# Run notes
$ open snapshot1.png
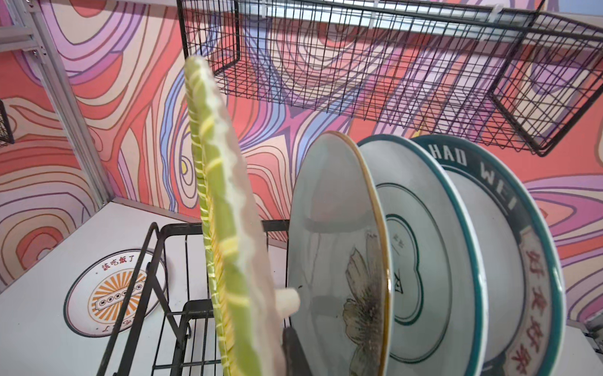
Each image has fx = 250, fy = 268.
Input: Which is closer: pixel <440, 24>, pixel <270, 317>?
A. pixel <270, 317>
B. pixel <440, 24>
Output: A.
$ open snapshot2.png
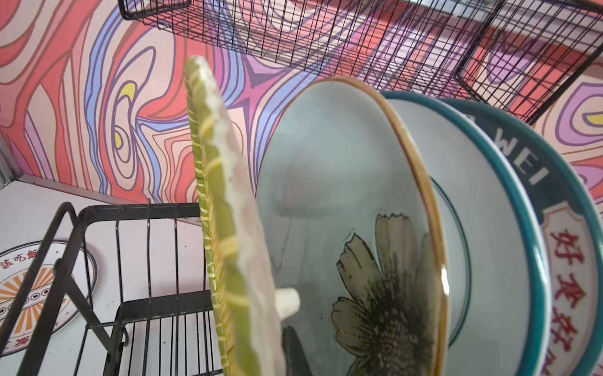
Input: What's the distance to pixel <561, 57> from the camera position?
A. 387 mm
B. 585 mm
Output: A.
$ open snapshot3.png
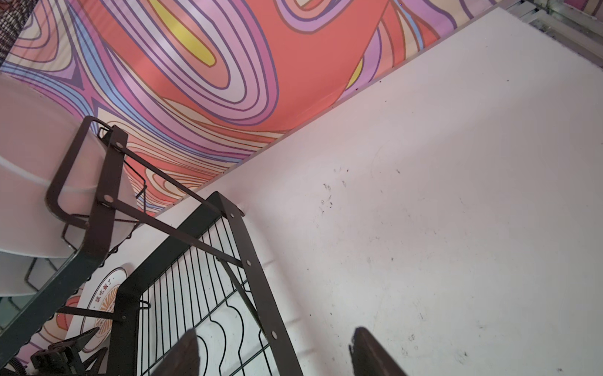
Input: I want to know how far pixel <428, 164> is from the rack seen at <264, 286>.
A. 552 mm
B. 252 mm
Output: B.
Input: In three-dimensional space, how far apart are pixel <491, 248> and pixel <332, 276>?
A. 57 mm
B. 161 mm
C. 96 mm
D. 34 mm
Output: B.
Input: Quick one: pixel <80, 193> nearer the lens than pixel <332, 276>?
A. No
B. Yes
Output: B.
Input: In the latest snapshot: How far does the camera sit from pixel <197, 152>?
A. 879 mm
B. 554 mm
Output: B.
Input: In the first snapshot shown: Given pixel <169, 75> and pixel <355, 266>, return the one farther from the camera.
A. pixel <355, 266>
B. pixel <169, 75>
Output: B.
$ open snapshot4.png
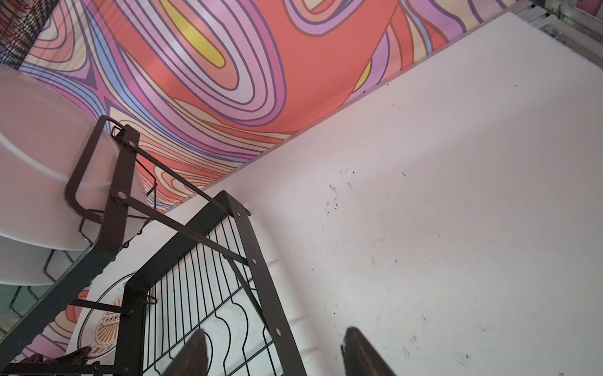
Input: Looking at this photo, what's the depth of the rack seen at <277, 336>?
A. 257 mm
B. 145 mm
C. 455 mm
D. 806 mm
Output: A.
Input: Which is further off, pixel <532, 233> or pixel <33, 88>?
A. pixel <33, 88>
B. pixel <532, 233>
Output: B.
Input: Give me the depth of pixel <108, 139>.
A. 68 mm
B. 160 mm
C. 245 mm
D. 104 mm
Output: C.
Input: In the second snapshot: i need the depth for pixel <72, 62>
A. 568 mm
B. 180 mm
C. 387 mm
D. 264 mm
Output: C.
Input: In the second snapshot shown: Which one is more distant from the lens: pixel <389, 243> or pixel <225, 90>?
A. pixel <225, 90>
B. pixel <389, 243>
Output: A.
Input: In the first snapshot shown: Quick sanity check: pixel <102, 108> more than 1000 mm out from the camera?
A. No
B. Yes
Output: A.
